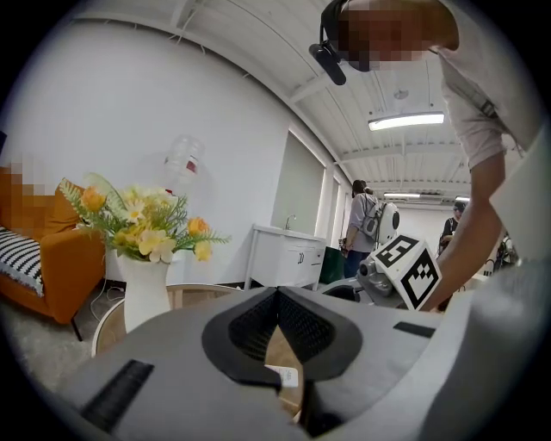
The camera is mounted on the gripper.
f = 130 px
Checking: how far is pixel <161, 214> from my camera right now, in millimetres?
Looks like 147 mm.
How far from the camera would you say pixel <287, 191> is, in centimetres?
208.1 cm from the camera.
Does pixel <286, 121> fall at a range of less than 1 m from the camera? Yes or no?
no
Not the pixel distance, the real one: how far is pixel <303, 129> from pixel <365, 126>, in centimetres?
~120.4 cm
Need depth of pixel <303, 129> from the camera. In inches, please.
Roughly 84.6 in from the viewpoint.
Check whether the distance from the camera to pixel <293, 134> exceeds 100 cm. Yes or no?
yes
